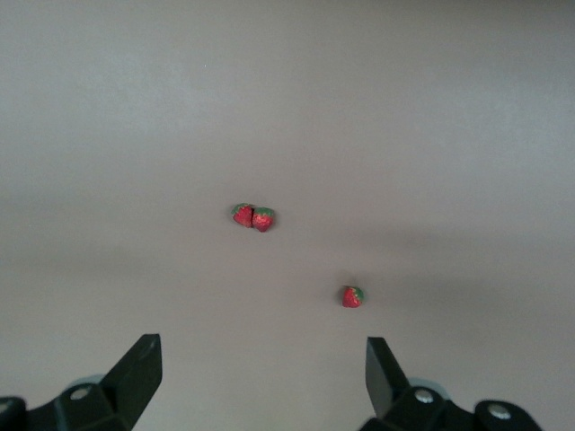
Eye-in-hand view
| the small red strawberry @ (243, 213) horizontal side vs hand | left |
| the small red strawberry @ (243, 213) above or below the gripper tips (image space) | above |
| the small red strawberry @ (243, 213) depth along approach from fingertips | 359 mm |
